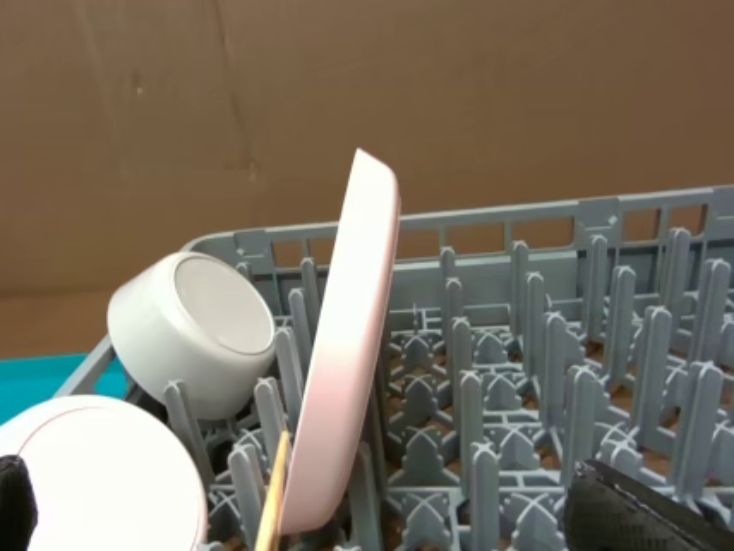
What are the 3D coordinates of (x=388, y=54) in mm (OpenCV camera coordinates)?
(19, -210, 537)

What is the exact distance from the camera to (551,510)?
0.281m

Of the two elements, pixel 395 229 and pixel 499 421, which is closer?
pixel 395 229

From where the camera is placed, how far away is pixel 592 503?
9.1 centimetres

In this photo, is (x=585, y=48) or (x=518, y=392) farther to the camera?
(x=585, y=48)

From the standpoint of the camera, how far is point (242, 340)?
13.40 inches

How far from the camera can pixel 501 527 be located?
289 millimetres

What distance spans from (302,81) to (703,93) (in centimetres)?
36.7

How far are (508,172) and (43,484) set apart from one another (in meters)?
0.497

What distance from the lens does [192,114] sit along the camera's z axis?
0.565m

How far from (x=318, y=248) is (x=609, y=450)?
0.874 ft

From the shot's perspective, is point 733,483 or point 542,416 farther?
point 542,416

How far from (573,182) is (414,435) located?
348 millimetres

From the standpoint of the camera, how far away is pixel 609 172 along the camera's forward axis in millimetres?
577

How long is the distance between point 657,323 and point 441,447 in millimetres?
133

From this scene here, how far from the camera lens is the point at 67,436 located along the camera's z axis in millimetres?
224

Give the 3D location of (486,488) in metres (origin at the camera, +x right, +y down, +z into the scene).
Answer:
(0.048, 0.087, 0.234)

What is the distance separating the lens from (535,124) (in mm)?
561

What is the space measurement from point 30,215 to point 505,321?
0.546 metres

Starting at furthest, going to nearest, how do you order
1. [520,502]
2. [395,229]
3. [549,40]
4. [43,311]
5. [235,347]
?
[43,311] → [549,40] → [235,347] → [520,502] → [395,229]

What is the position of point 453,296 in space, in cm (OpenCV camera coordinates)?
(5.5, 1.3, 37.4)

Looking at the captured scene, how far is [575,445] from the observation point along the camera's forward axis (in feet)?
0.946

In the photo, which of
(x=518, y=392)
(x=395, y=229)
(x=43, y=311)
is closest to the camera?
(x=395, y=229)
